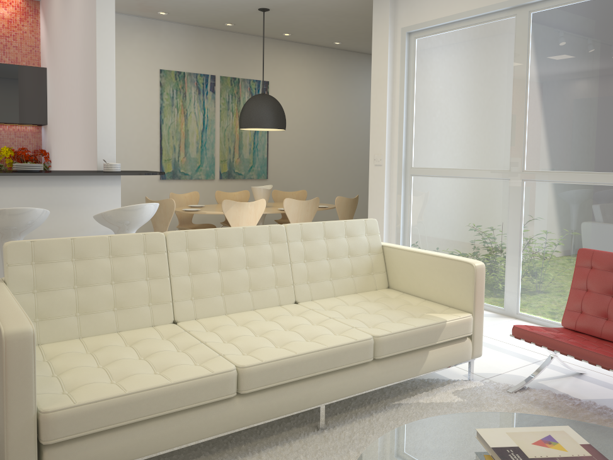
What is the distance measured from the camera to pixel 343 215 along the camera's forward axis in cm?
689

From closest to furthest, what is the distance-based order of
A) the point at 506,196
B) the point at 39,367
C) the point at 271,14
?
the point at 39,367 → the point at 506,196 → the point at 271,14

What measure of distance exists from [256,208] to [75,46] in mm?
2396

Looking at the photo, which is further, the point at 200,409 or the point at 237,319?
the point at 237,319

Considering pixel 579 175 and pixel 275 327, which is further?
pixel 579 175

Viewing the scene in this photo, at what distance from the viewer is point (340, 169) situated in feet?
31.1

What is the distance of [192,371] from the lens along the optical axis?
7.80 feet

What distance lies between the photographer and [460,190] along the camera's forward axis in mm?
5250

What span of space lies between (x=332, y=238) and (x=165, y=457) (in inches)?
67.3

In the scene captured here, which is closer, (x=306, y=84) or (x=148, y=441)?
(x=148, y=441)

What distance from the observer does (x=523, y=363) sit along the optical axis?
12.4ft

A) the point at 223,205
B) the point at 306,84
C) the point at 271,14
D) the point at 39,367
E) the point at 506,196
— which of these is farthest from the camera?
the point at 306,84

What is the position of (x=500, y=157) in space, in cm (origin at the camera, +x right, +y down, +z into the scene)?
(170, -64, 487)

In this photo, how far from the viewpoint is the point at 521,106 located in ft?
15.3

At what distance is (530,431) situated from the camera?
1.86 metres

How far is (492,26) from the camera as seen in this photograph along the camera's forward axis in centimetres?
483

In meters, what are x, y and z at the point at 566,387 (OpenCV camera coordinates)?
(1.55, 0.94, 3.39)

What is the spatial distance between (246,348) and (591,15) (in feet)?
11.7

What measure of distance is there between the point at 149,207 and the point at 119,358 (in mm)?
1570

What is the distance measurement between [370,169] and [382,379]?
3416 millimetres

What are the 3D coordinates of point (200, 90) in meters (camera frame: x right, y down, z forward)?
(-1.51, -1.98, 7.83)

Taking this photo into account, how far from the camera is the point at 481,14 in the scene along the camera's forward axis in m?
4.87

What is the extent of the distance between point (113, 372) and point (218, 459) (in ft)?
2.00
